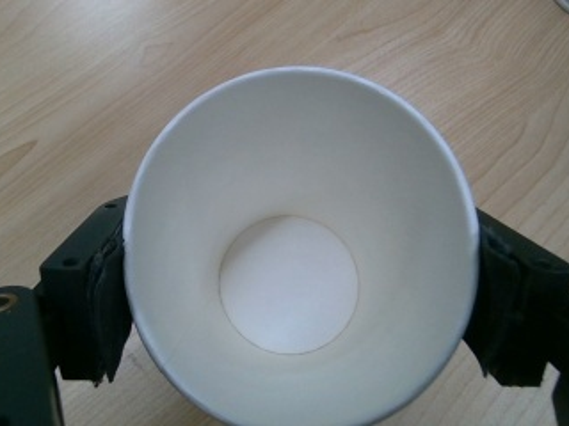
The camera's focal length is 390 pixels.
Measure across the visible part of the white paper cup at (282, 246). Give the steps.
Actual size ≈ 7.3 cm
Edge pixels: (127, 246), (477, 246)
Size in the image = 477 - 127 = 350 px
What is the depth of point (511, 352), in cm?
7.3
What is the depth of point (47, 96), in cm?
19.0
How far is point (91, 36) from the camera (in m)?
0.203
